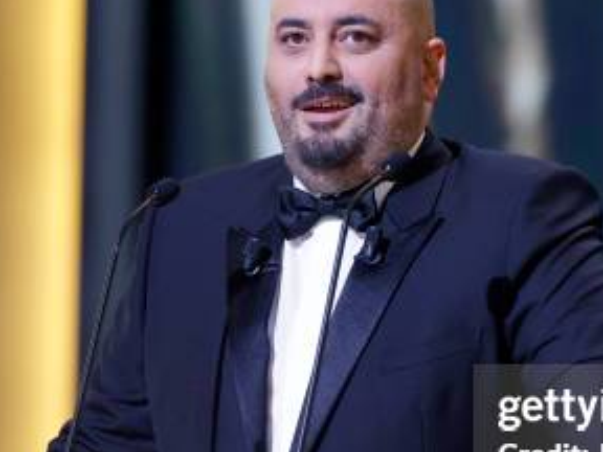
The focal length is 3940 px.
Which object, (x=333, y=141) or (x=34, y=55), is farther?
(x=34, y=55)

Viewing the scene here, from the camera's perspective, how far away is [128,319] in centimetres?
513

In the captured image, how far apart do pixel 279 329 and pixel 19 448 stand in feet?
9.49

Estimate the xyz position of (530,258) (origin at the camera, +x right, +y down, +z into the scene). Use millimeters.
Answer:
(278, 39, 4762)

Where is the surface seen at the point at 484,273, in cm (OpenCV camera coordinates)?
(22, 6, 474)

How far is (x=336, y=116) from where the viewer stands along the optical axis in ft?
16.8

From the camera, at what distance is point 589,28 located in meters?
7.25

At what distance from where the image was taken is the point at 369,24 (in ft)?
17.1

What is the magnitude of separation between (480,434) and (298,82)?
0.75 m

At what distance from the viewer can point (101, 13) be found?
7881mm

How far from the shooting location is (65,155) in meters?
8.03

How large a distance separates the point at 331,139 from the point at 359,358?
2.13ft

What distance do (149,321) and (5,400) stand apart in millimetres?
2672

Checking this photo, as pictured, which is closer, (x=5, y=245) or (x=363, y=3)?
(x=363, y=3)

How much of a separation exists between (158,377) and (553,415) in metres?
0.54

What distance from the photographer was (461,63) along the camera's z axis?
738cm

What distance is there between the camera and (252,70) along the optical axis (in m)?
7.87

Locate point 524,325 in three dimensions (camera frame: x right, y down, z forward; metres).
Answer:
(0.27, 0.12, 4.73)

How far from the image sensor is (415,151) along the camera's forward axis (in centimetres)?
516

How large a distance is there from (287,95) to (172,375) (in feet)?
1.86

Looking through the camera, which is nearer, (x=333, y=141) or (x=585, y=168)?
(x=333, y=141)
